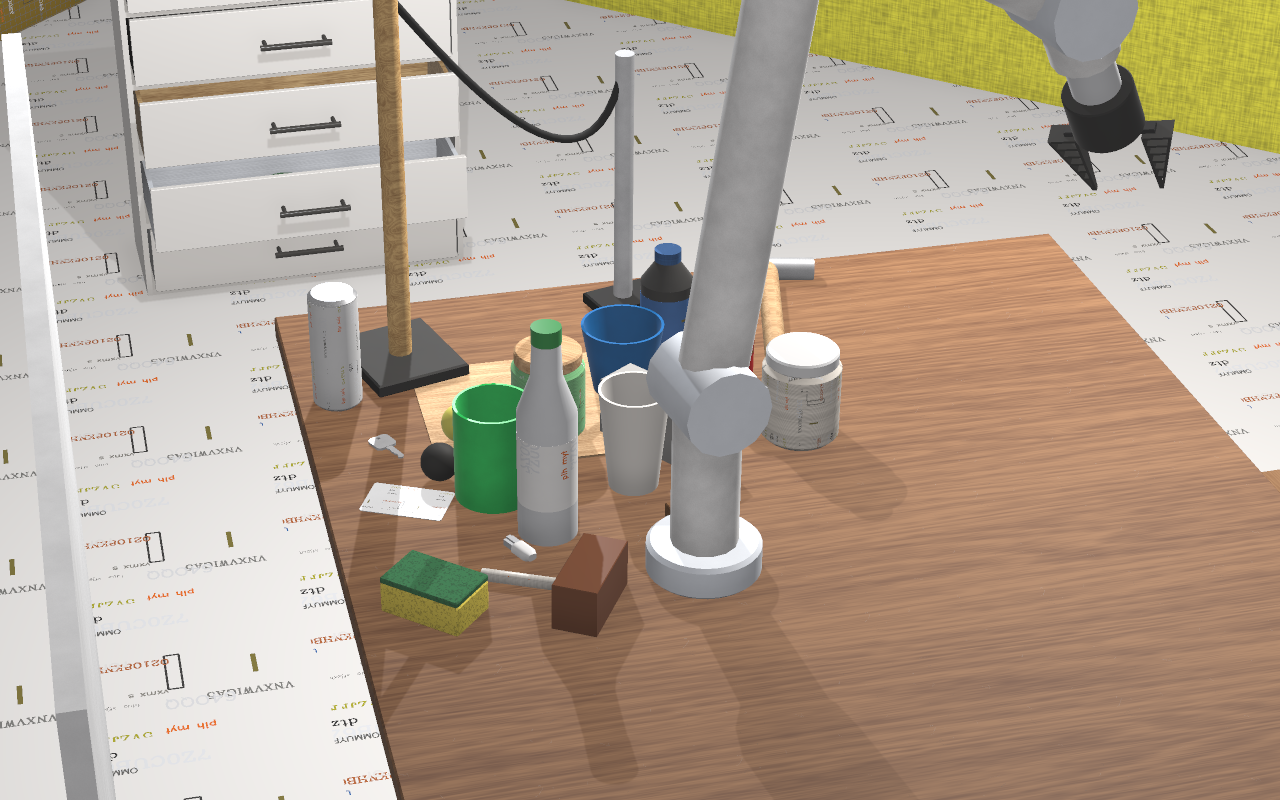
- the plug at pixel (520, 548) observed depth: 2.39 meters
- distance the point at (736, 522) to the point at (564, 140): 0.57 meters
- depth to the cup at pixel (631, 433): 2.45 meters
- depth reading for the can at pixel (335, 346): 2.59 meters
